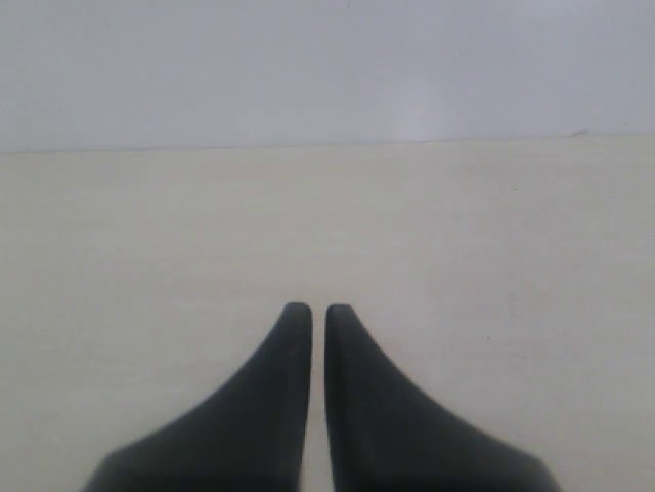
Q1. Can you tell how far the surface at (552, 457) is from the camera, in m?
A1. 0.286

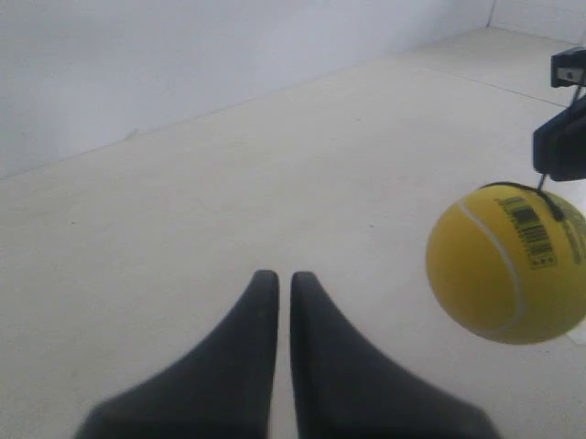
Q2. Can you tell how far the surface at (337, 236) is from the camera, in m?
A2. 0.451

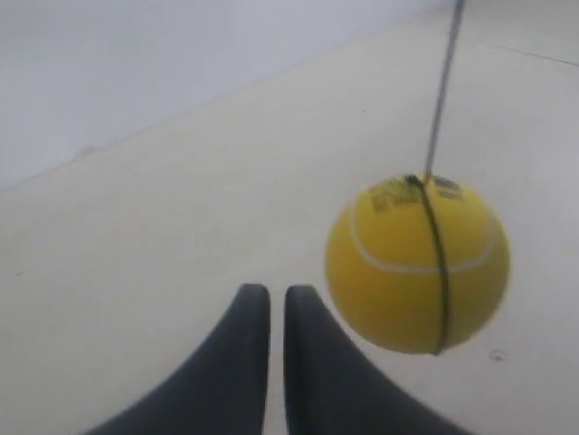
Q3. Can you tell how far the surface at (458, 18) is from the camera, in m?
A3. 0.894

